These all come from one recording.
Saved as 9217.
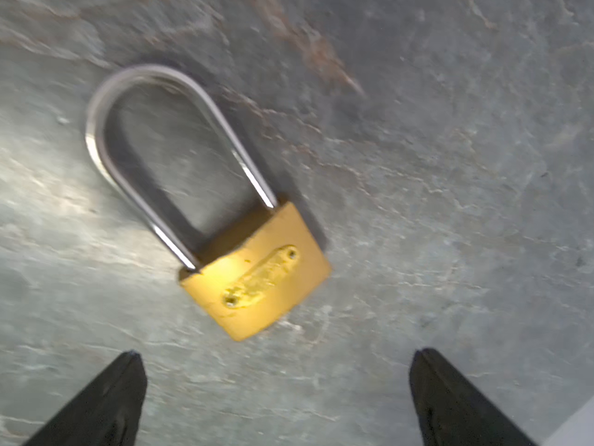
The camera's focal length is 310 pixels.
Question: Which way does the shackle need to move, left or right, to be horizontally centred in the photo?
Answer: right

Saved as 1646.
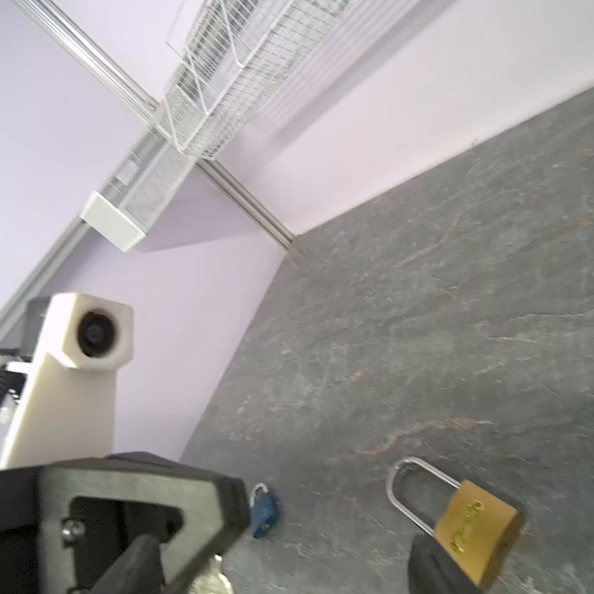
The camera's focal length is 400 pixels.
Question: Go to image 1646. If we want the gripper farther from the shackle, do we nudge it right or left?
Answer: left

